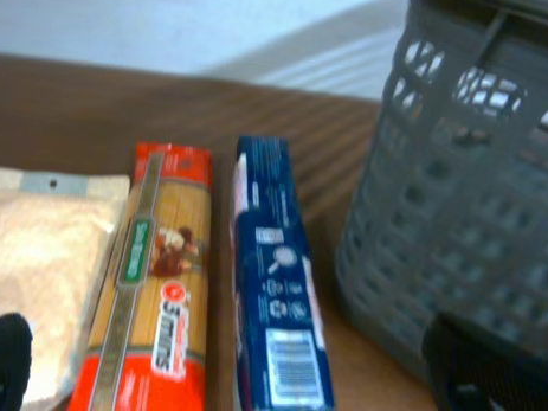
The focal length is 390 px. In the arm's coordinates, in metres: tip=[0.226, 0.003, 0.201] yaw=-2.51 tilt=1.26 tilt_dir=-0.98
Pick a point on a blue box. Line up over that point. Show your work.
Blue box: at (282, 361)
Where the gripper would land: below the picture
Offset right in the picture: about 0.045 m
Offset up in the picture: about 0.054 m
Picture right, in the arm's axes = (cos(yaw), sin(yaw)) = (cos(-2.51), sin(-2.51)) = (-0.807, -0.590)
Picture up, in the arm's axes = (-sin(yaw), cos(yaw)) = (0.590, -0.807)
Move = offset right * picture right + offset up * picture up = 0.045 * (-0.807, -0.590) + 0.054 * (0.590, -0.807) = (-0.004, -0.070) m
Target = tip + move = (0.226, 0.003) + (-0.004, -0.070) = (0.222, -0.067) m
Length of the move = sqrt((-0.004)^2 + (-0.070)^2) = 0.070 m
Already lined up (within 0.02 m)? 0.070 >= 0.02, so no
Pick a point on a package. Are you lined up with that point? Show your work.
Package: at (14, 261)
Where the gripper would land: below the picture
Offset right in the picture: about -0.169 m
Offset up in the picture: about 0.152 m
Picture right, in the arm's axes = (cos(yaw), sin(yaw)) = (cos(-2.51), sin(-2.51)) = (-0.807, -0.590)
Picture up, in the arm's axes = (-sin(yaw), cos(yaw)) = (0.590, -0.807)
Move = offset right * picture right + offset up * picture up = -0.169 * (-0.807, -0.590) + 0.152 * (0.590, -0.807) = (0.226, -0.023) m
Target = tip + move = (0.226, 0.003) + (0.226, -0.023) = (0.452, -0.020) m
Length of the move = sqrt(0.226^2 + (-0.023)^2) = 0.227 m
Lined up (within 0.02 m)? 0.227 >= 0.02, so no
